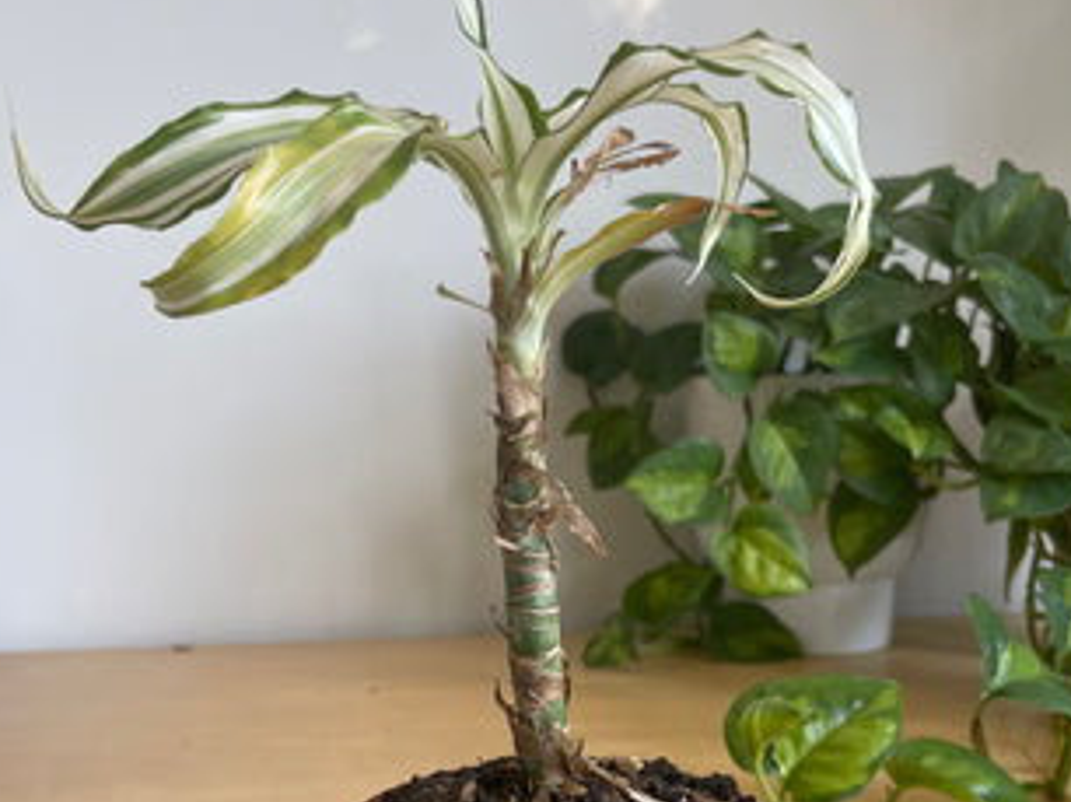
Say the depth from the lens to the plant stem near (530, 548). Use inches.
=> 14.8 in
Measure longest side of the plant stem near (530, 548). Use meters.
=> 0.098 m
